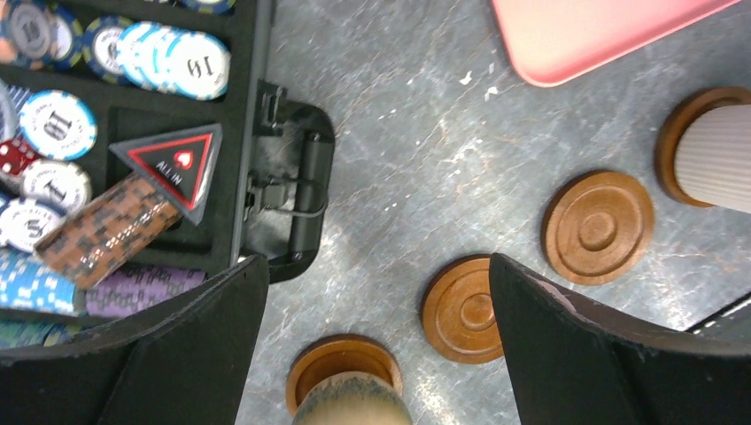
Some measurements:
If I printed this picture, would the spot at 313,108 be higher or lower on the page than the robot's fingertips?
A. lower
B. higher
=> B. higher
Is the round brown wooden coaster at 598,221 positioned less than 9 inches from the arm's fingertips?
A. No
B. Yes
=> A. No
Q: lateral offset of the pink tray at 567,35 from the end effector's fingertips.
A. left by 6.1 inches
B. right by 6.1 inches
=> B. right by 6.1 inches
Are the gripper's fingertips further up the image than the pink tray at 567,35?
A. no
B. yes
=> A. no
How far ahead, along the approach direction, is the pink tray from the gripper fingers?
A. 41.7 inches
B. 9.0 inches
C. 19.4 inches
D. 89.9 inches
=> B. 9.0 inches
